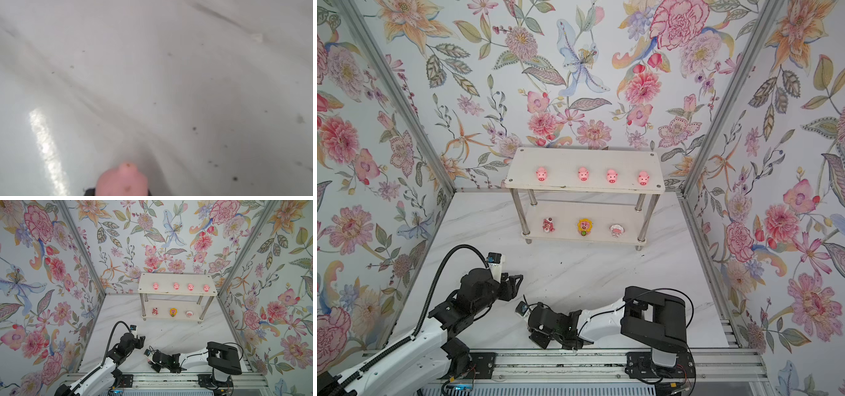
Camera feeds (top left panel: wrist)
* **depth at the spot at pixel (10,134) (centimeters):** 10.2
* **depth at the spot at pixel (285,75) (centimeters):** 12.8
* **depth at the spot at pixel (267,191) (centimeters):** 11.4
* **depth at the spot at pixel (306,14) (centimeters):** 13.8
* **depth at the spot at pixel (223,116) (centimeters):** 11.9
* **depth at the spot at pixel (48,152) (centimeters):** 10.3
